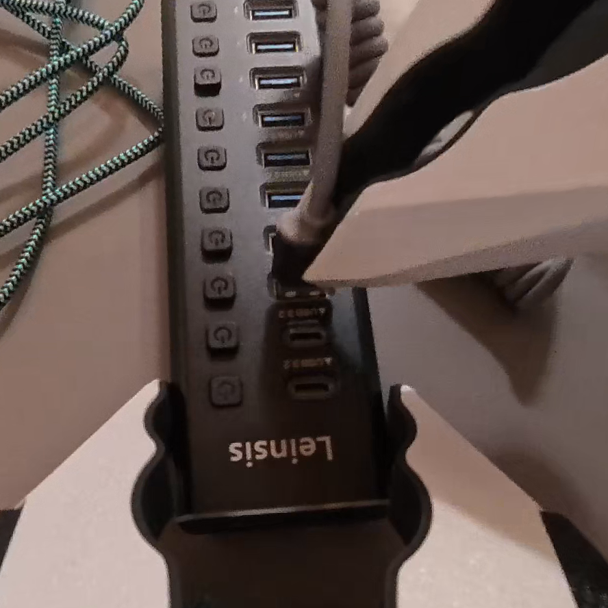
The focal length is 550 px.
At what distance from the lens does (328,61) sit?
113 mm

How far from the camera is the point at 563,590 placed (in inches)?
2.80

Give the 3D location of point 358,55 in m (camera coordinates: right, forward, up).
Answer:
(0.015, 0.176, 0.063)

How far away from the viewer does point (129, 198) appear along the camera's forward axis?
18.6 centimetres

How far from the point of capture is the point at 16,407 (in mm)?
148

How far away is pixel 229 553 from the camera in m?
0.128

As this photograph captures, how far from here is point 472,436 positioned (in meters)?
0.148

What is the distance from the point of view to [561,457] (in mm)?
146

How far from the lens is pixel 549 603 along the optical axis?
2.71 inches

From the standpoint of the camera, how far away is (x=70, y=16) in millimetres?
209
